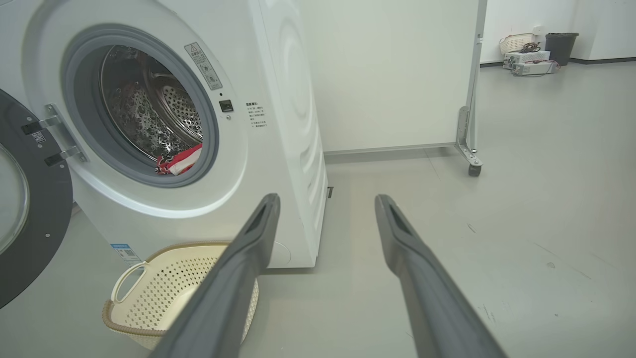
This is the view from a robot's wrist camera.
Give me the range from the camera to pixel (519, 31).
Depth: 2.225 meters.
Depth estimate for pixel (213, 315), please.
0.054 meters or so.
Depth check: which is nearer the camera, pixel (463, 198) or pixel (394, 223)?
Pretty sure it's pixel (394, 223).
Find the distance between pixel (533, 199) and the camera.
Its depth is about 0.730 meters.
hey which is further back, pixel (565, 106) or pixel (313, 320)
Pixel (565, 106), it's more distant.
